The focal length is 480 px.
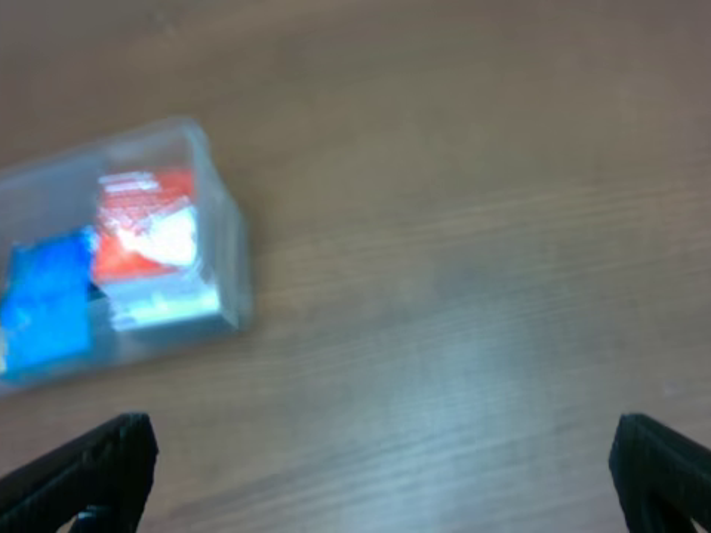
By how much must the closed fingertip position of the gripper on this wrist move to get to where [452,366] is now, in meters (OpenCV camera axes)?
(0.062, 0.034, 0.230)

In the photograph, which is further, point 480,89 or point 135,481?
point 480,89

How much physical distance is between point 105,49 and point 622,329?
66.6 cm

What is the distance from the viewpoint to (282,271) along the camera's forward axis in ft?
1.295

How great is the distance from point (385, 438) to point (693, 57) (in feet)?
1.343

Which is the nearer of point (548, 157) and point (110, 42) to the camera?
point (548, 157)

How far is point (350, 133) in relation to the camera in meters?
0.450

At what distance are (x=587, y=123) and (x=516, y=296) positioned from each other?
17.2 cm

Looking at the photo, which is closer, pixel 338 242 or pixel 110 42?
pixel 338 242

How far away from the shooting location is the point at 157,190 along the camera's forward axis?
36.5 cm

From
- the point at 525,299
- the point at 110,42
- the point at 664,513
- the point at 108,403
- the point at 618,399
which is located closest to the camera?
the point at 664,513

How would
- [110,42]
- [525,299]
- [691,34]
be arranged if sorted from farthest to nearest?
[110,42], [691,34], [525,299]

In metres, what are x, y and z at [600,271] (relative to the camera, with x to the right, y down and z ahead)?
(0.173, 0.004, 0.330)

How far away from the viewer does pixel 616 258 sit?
1.089ft

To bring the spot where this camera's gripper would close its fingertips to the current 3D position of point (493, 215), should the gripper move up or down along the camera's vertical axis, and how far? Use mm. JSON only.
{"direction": "up", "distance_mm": 74}

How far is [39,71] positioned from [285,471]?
616 mm

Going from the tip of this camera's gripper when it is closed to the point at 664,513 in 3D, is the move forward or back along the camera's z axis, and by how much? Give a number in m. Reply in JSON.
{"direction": "back", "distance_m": 0.017}

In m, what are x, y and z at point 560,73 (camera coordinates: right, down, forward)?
(0.186, -0.175, 0.424)

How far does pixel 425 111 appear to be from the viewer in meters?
0.441

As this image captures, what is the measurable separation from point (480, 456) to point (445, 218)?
7.06 inches

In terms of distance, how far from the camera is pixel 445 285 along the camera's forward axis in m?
0.354

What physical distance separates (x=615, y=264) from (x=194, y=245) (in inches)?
11.55

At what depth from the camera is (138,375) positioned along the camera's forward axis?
0.380 metres

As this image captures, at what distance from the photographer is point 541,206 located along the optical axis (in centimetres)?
36.6

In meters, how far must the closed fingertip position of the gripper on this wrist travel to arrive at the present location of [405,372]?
0.241

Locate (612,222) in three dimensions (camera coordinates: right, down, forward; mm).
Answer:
(190, -32, 346)

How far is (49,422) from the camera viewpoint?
379 mm
